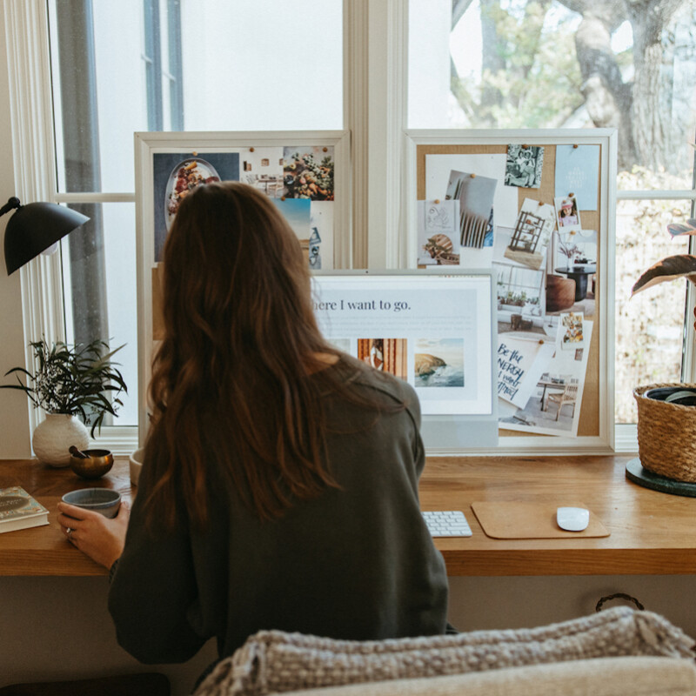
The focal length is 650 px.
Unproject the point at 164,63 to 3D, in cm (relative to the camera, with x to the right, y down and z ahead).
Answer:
(-48, -75, 171)

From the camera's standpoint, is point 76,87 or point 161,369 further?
point 76,87

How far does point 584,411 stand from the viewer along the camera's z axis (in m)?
1.59

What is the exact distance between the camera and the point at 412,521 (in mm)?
827

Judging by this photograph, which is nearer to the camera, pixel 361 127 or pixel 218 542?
pixel 218 542

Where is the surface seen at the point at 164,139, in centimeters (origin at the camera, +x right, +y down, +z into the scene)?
(-44, -50, 157)

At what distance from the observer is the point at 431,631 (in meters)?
0.88

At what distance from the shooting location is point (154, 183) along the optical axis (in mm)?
1578

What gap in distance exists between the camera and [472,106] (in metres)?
1.72

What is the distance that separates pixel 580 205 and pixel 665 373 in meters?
0.57

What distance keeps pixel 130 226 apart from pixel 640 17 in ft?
4.77

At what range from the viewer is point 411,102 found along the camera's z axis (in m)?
1.71

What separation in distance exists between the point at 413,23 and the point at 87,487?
4.55 ft

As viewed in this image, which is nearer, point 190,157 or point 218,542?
point 218,542

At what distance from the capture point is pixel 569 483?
1.41 metres

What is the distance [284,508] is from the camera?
2.54ft

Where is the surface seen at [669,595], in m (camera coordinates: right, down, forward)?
(0.81, 0.62, 1.63)

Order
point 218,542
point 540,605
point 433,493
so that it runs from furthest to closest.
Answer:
1. point 540,605
2. point 433,493
3. point 218,542

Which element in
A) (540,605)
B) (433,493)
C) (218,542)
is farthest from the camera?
(540,605)

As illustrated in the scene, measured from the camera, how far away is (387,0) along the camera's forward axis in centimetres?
156

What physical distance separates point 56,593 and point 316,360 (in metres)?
1.15

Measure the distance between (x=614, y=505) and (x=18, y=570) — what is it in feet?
3.64

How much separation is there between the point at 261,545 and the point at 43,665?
1162 mm
